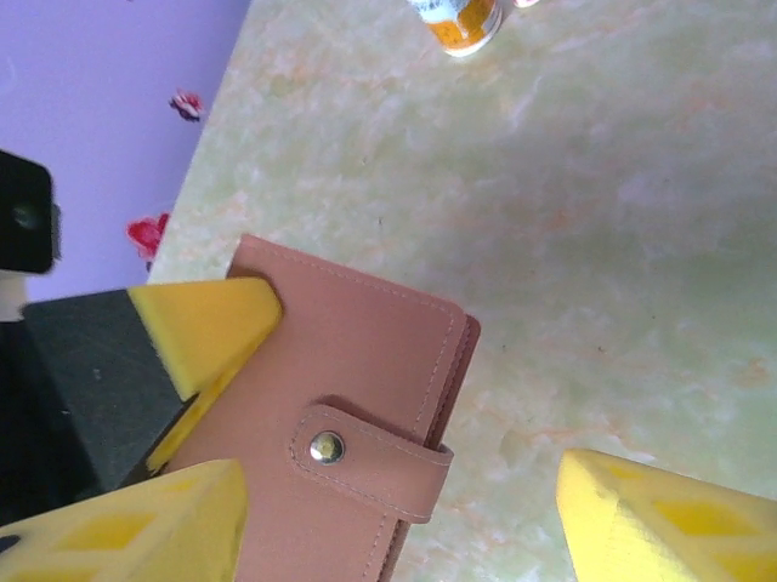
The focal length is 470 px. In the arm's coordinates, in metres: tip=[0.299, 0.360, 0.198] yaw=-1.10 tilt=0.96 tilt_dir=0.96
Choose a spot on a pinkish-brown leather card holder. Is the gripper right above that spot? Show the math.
Pinkish-brown leather card holder: pixel (333, 417)
Spot straight below the gripper: (610, 472)
Gap right in the picture ≈ -0.042 m
Gap up in the picture ≈ 0.017 m
Picture right, in the arm's axes = (cos(yaw), sin(yaw)) = (cos(-1.10), sin(-1.10)) = (0.454, -0.891)
Picture up, in the arm's axes = (-sin(yaw), cos(yaw)) = (0.891, 0.454)
Move = gap right * picture right + gap up * picture up = -0.042 * (0.454, -0.891) + 0.017 * (0.891, 0.454) = (-0.004, 0.045) m
Target = tip + move = (0.299, 0.360) + (-0.004, 0.045) = (0.295, 0.405) m
Distance to move = sqrt((-0.004)^2 + 0.045^2) = 0.045 m
Lined up (within 0.02 m)? 0.045 >= 0.02, so no
